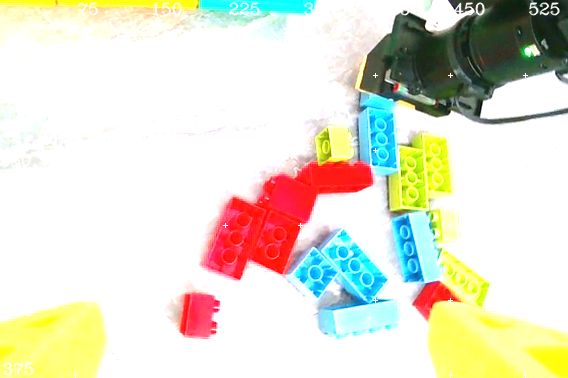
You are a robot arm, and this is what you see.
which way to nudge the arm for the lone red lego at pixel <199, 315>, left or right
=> left
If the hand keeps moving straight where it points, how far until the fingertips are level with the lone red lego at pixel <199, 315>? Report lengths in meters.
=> 0.15 meters
